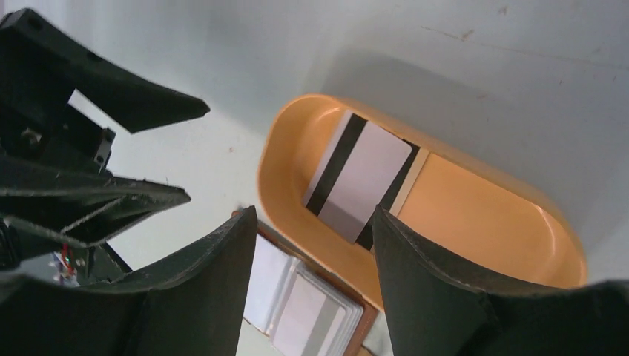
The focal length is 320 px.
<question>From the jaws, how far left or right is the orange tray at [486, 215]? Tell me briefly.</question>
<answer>About 3.9 inches right, I think.</answer>
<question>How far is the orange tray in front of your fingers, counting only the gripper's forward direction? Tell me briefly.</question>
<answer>Looks like 0.7 inches.</answer>
